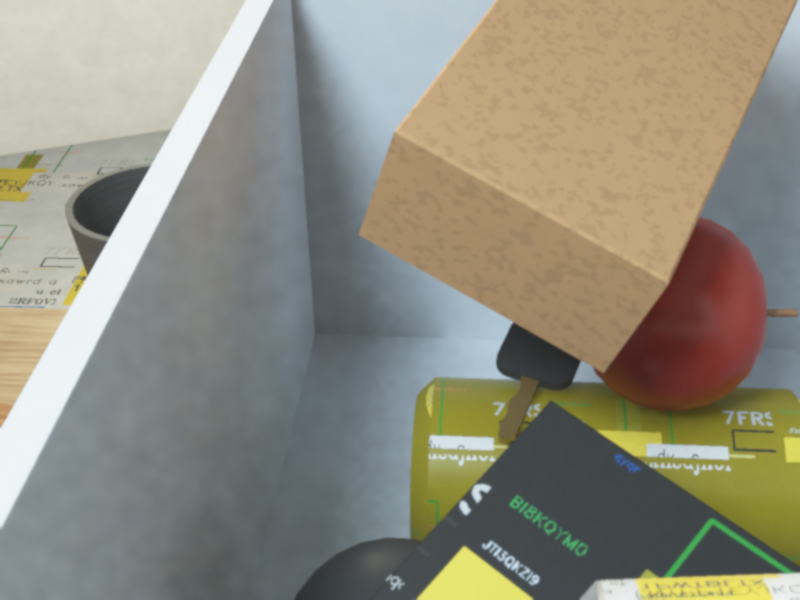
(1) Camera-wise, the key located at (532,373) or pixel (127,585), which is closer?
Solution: pixel (127,585)
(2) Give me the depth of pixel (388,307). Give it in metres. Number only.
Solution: 0.513
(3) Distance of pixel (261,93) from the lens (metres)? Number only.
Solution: 0.389
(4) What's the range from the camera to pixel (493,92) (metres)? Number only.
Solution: 0.299
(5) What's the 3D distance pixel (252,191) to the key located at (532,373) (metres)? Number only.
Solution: 0.110
